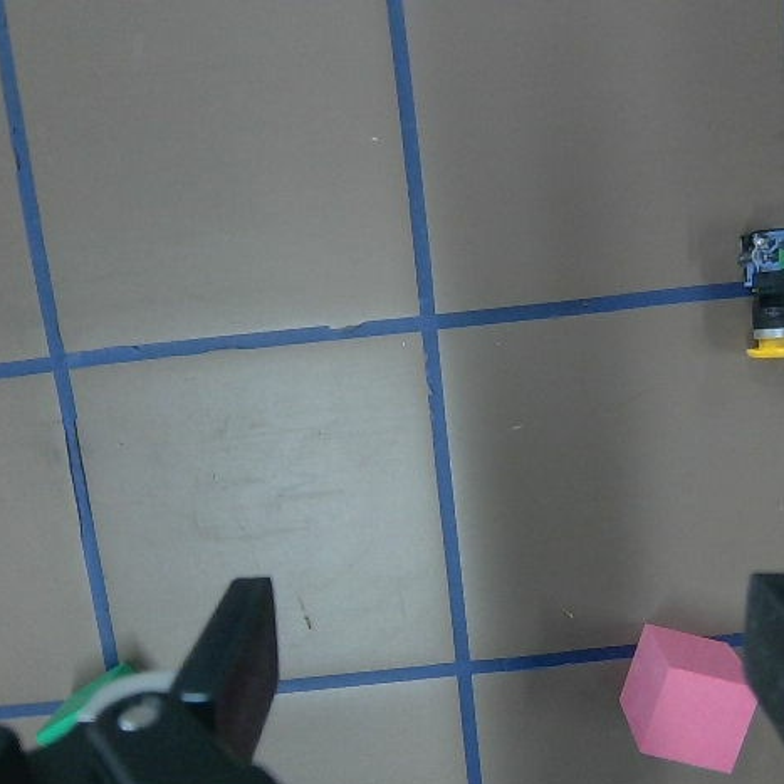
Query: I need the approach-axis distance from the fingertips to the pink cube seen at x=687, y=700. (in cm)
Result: 28.2 centimeters.
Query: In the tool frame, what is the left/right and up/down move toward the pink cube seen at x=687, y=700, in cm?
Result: 12.3 centimeters to the right, 20.5 centimeters down.
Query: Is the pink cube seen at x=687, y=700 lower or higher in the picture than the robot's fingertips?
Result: Lower.
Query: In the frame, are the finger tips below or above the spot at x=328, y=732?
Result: Above.
